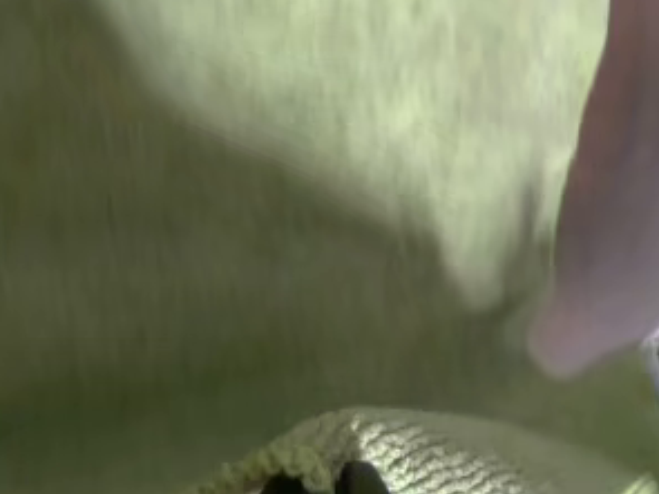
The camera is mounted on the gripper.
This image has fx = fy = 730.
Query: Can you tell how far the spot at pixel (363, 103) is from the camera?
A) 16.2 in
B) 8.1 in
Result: B
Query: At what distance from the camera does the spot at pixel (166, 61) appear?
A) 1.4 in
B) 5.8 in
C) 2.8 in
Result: B
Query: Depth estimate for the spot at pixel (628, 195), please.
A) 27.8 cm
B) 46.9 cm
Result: B
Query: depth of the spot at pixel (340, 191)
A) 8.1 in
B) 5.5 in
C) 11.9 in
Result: A
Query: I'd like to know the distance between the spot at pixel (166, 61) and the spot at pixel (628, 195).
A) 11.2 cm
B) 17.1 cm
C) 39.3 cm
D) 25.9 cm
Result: C
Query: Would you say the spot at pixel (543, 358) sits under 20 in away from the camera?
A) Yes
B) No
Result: A
